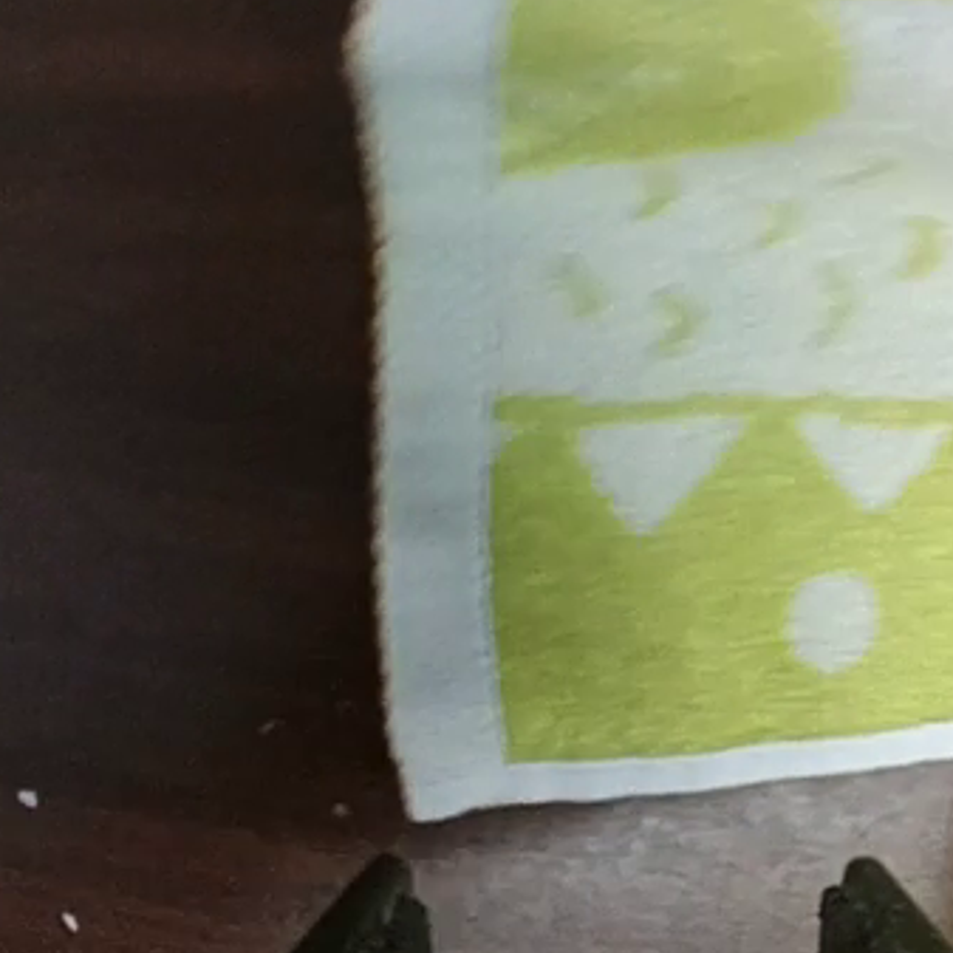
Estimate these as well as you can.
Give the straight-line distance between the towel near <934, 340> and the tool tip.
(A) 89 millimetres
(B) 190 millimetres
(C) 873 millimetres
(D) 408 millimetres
A
